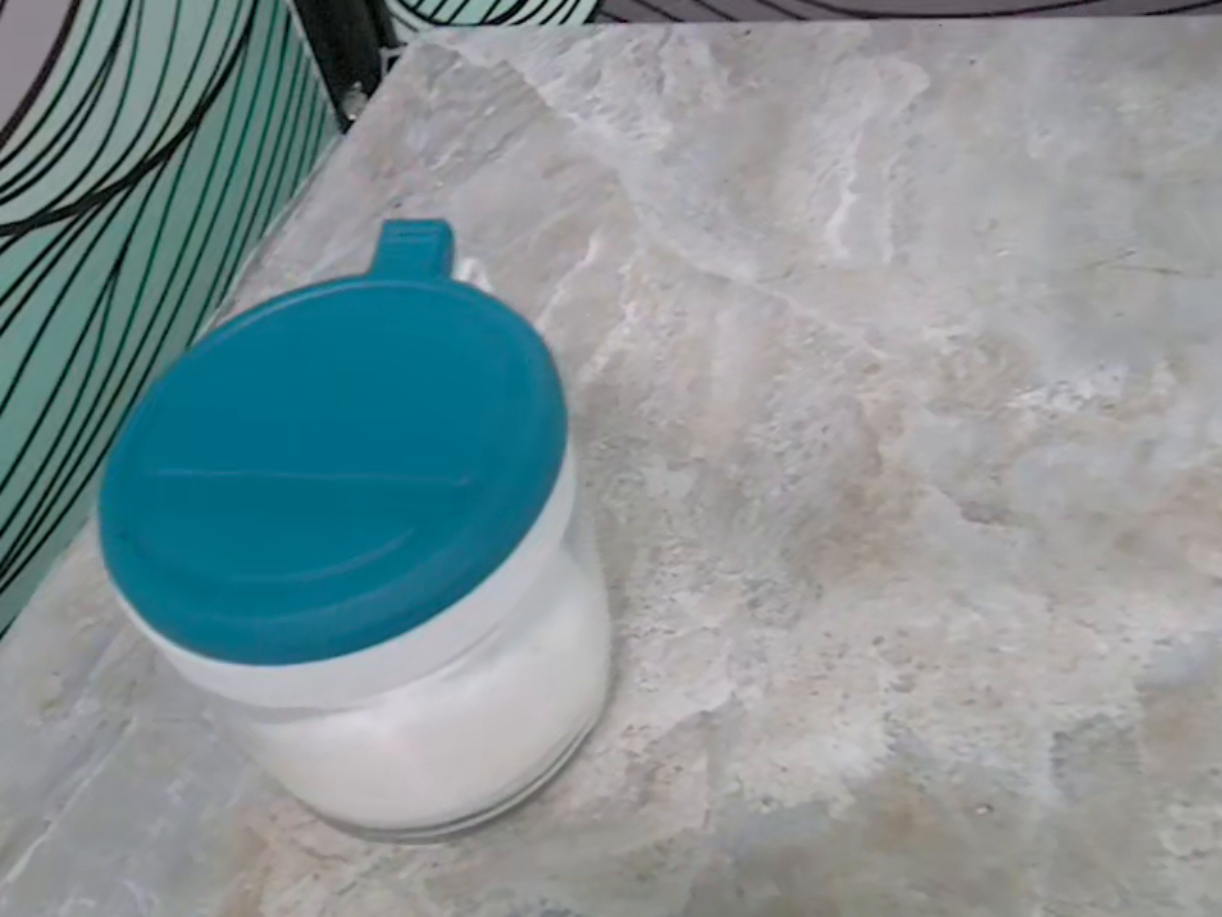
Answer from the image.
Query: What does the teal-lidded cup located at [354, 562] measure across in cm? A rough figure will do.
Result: 11 centimetres
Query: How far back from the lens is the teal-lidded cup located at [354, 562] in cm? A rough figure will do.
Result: 17 centimetres
